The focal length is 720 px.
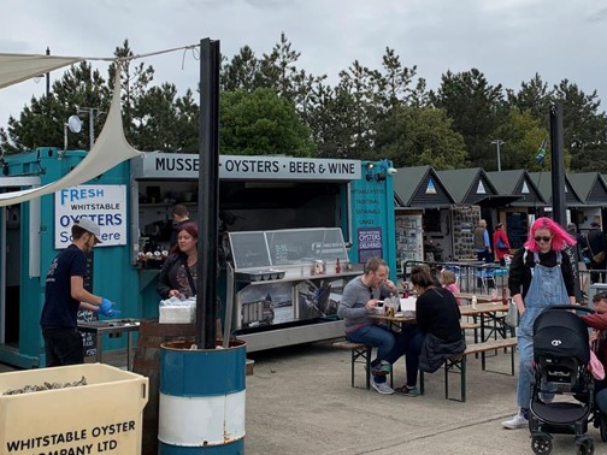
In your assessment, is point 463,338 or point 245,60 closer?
point 463,338

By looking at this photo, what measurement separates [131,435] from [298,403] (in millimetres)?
2952

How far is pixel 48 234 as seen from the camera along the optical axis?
7.81 metres

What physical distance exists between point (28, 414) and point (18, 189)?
548 centimetres

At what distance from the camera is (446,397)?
6.64 metres

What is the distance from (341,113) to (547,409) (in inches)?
1592

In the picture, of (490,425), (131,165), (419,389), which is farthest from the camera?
(131,165)

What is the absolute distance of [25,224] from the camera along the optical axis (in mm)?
8060

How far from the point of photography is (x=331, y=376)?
7.80 m

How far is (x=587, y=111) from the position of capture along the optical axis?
190ft

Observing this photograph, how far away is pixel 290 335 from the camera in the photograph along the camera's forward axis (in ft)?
28.5

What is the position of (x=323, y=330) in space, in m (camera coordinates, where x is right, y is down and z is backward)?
(0.25, 1.30, -9.08)

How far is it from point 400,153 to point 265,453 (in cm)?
3759

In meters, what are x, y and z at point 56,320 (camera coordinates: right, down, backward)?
(-1.80, 0.68, -5.32)

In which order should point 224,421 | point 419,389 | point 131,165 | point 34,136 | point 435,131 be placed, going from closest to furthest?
point 224,421 → point 419,389 → point 131,165 → point 34,136 → point 435,131

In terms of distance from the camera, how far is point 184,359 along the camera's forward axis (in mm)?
4222

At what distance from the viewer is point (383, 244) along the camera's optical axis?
34.1ft

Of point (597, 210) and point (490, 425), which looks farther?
point (597, 210)

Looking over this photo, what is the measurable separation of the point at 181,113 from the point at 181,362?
31.3 metres

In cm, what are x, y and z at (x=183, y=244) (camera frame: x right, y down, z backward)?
(-102, 15, -619)

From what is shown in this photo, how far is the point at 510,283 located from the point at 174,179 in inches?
169

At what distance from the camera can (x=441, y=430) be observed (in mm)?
5583
